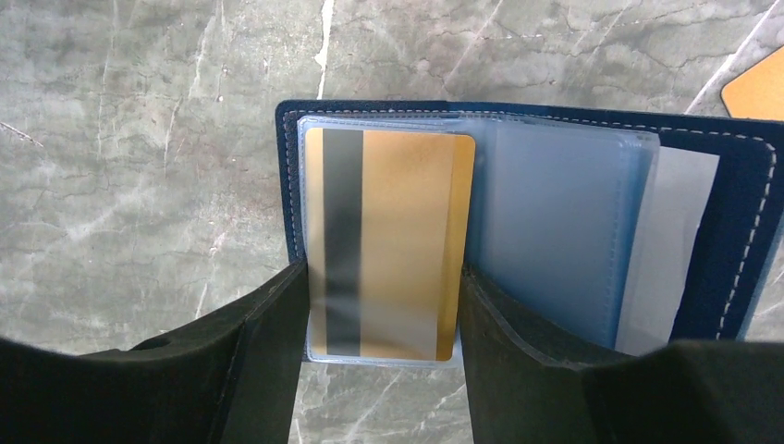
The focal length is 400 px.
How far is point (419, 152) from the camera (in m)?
0.115
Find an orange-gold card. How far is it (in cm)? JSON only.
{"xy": [387, 178], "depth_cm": 11.7}
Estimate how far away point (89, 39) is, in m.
0.130
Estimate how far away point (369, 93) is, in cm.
13.7
